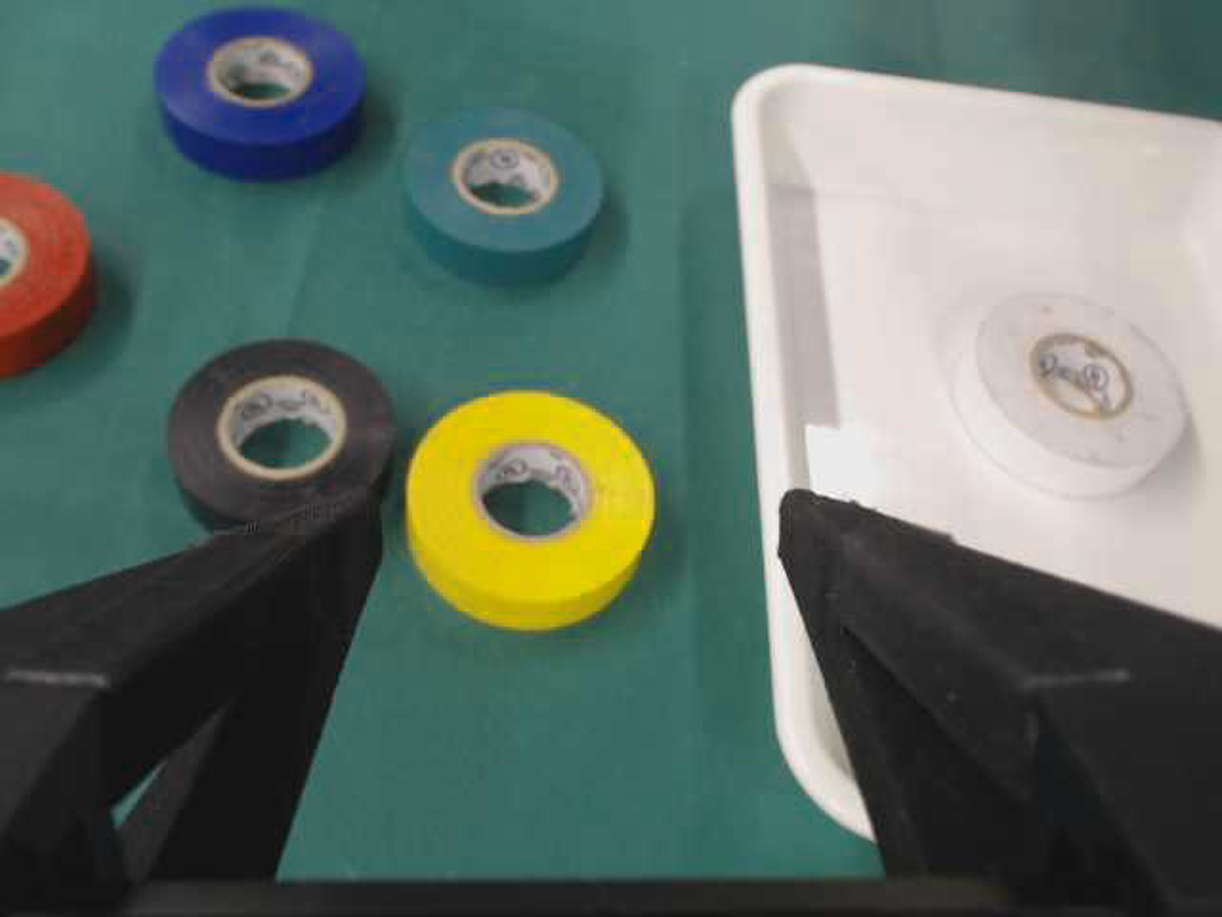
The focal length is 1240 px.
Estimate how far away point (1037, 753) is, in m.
0.087
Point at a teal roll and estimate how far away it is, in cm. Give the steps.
Pixel: (503, 186)
Endpoints: (407, 196), (602, 196)
Apparent size = 602 - 407 = 195 px
Physical size ≈ 6.9 cm
Depth = focal length · physical size / apparent size = 1240 · 6.9 / 195 = 43.9 cm
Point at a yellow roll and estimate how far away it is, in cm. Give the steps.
Pixel: (516, 581)
Endpoints: (407, 511), (653, 511)
Apparent size = 653 - 407 = 246 px
Physical size ≈ 7.3 cm
Depth = focal length · physical size / apparent size = 1240 · 7.3 / 246 = 36.8 cm
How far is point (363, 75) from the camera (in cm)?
45.7
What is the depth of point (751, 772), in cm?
35.0
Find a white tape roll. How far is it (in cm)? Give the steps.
Pixel: (1066, 396)
Endpoints: (978, 333), (1158, 462)
Apparent size = √((1158 - 978)² + (462 - 333)²) = 221 px
Physical size ≈ 7.3 cm
Depth = focal length · physical size / apparent size = 1240 · 7.3 / 221 = 41.0 cm
